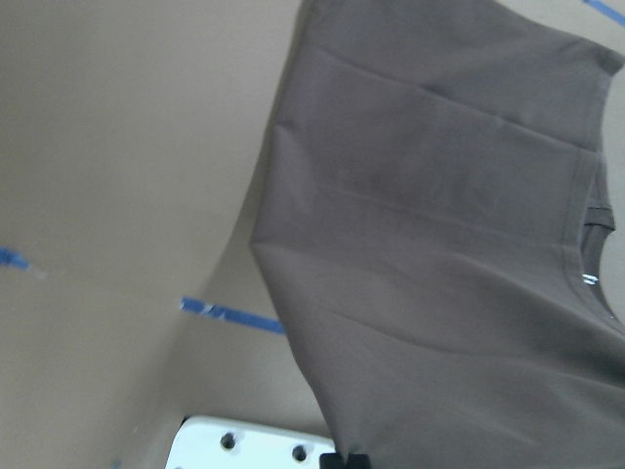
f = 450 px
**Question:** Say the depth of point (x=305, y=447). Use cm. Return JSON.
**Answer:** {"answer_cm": 35.7}

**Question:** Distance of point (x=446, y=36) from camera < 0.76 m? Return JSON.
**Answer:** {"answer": true}

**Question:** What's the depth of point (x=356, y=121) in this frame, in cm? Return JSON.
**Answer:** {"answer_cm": 38.6}

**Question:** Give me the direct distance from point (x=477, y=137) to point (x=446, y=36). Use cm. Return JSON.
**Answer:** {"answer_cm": 9.6}

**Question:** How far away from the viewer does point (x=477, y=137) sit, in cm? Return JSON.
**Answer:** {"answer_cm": 42.1}

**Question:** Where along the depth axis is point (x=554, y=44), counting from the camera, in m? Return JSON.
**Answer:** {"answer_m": 0.448}

